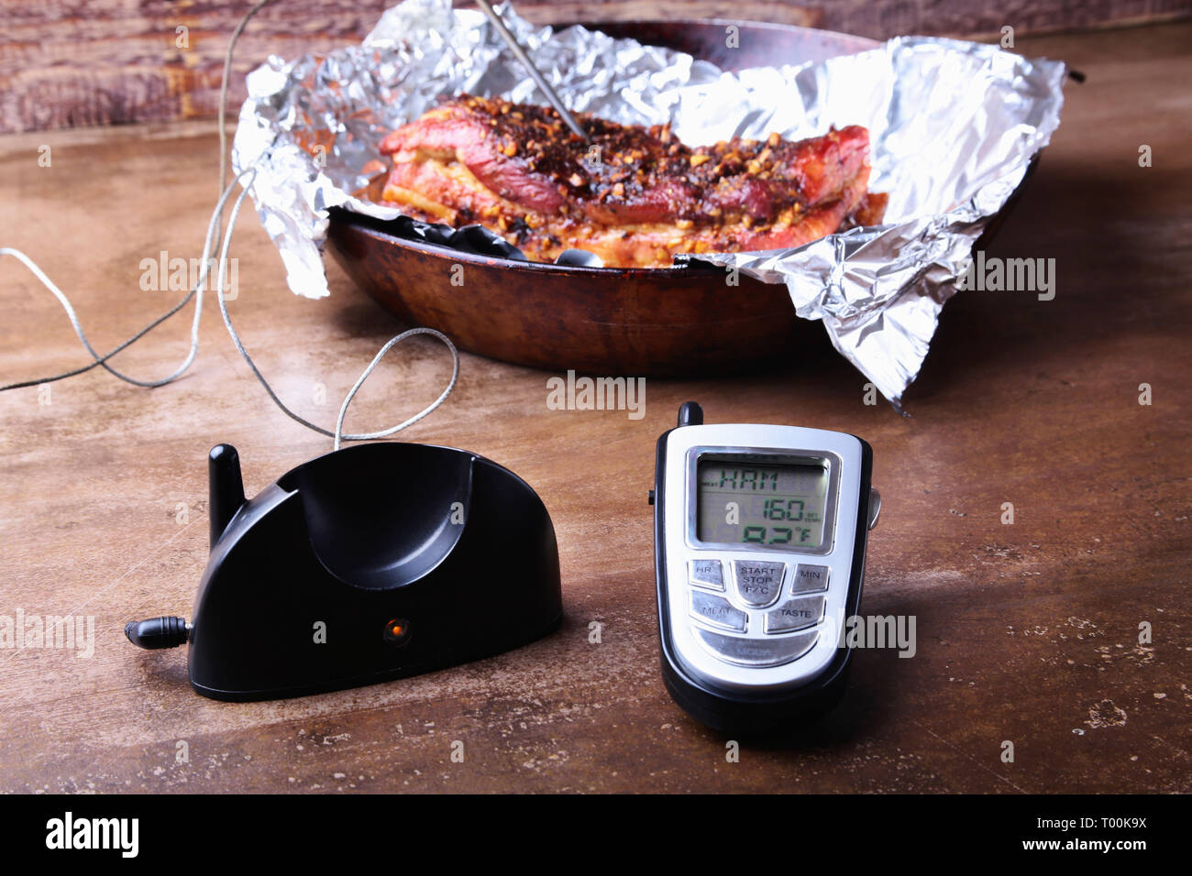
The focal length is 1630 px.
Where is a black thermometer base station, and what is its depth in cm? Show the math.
Pixel: (365, 571)
Opposite edges: (129, 625), (551, 531)
Size in the image = √((551 - 129)² + (625 - 531)²) = 432 px
Physical size ≈ 12.8 cm
Depth = focal length · physical size / size in the image = 1630 · 12.8 / 432 = 48.3 cm
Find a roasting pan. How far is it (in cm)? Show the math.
Pixel: (600, 297)
Opposite edges: (404, 321), (990, 225)
Size in the image = √((990 - 404)² + (321 - 225)²) = 594 px
Physical size ≈ 22.9 cm
Depth = focal length · physical size / size in the image = 1630 · 22.9 / 594 = 62.8 cm
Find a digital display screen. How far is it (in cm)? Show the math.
Pixel: (761, 503)
Opposite edges: (696, 498), (826, 508)
Size in the image = √((826 - 696)² + (508 - 498)²) = 130 px
Physical size ≈ 3.9 cm
Depth = focal length · physical size / size in the image = 1630 · 3.9 / 130 = 48.9 cm
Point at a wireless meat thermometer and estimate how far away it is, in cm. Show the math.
Pixel: (758, 566)
Opposite edges: (749, 733), (766, 425)
Size in the image = √((766 - 749)² + (733 - 425)²) = 308 px
Physical size ≈ 9.1 cm
Depth = focal length · physical size / size in the image = 1630 · 9.1 / 308 = 48.2 cm
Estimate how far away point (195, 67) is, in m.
0.977
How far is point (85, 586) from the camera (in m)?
0.543
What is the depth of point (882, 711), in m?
0.484
